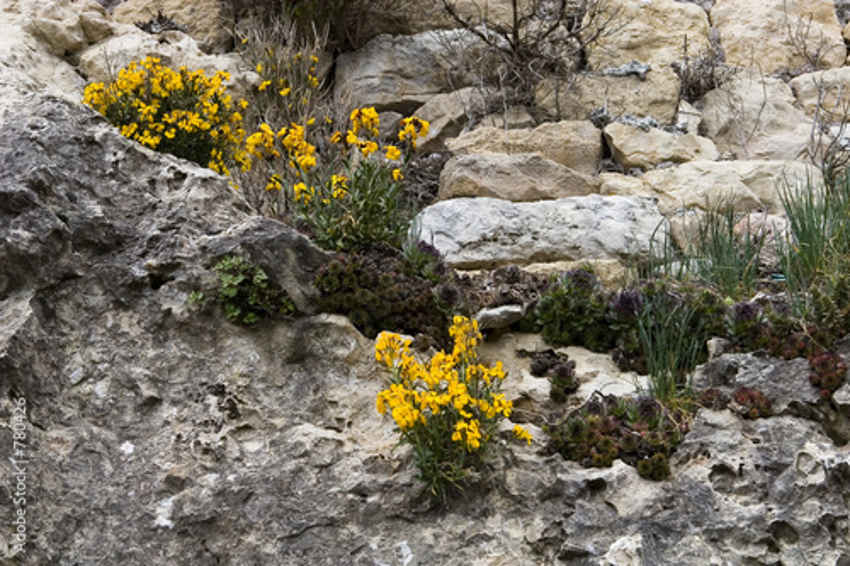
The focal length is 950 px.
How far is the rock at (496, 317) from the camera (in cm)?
403.5
